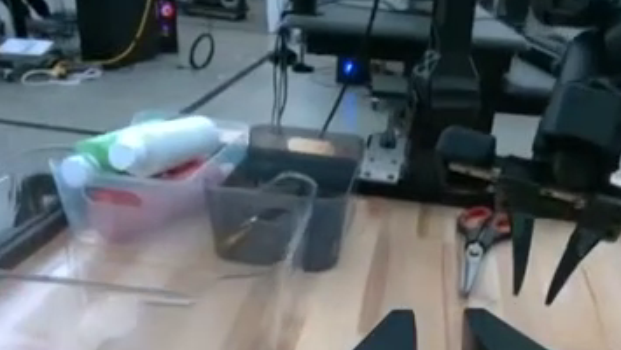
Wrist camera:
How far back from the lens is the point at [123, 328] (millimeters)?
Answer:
461 millimeters
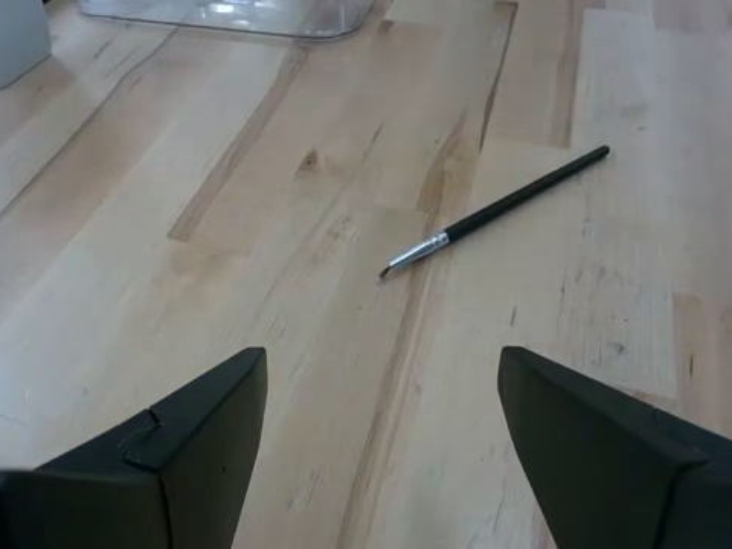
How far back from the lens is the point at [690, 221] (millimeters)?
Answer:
221 millimeters
